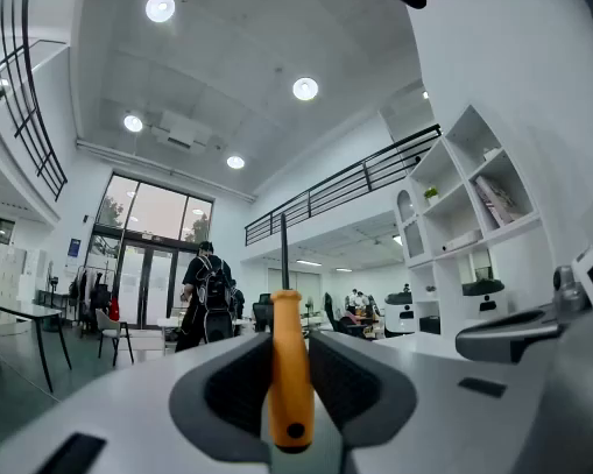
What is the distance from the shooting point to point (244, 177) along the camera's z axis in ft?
19.882

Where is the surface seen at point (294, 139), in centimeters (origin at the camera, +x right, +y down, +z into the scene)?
(-5.1, -281.3, 475.4)

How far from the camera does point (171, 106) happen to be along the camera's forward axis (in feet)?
10.768

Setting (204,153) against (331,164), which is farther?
(204,153)

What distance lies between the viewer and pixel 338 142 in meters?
4.281

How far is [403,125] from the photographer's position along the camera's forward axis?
3.459 metres

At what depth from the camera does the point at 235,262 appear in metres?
5.605

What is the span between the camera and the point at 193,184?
206.32 inches

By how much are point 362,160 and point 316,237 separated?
1.935 meters

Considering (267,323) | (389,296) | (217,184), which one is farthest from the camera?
(217,184)

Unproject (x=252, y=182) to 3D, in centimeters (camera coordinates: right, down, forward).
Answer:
(-161.9, -204.2, 630.0)

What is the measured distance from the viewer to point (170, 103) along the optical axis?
10.471ft

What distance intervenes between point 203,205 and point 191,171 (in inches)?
47.42

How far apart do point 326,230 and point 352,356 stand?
3617 millimetres

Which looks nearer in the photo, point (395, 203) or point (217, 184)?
point (395, 203)

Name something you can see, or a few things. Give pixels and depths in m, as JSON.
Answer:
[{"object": "orange handle", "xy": [288, 359], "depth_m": 0.097}]

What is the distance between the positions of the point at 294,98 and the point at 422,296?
4679mm

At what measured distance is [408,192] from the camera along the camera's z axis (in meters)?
1.211
